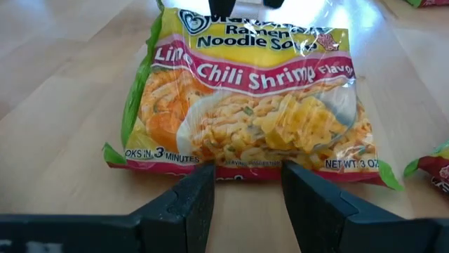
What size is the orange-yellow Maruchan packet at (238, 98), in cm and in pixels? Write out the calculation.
True size: about 12.4 cm
Edge pixels: (132, 86), (365, 114)
Apparent size = sqrt((365 - 132)^2 + (114 - 86)^2) = 235 px
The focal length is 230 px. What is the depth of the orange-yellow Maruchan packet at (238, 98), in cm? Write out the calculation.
Depth = focal length * true size / apparent size = 230 * 12.4 / 235 = 12.1 cm
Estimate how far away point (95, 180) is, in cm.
11.3
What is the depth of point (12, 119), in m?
0.136
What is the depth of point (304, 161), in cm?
10.7
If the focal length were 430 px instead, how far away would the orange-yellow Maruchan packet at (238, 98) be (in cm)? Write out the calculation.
Depth = focal length * true size / apparent size = 430 * 12.4 / 235 = 22.7 cm
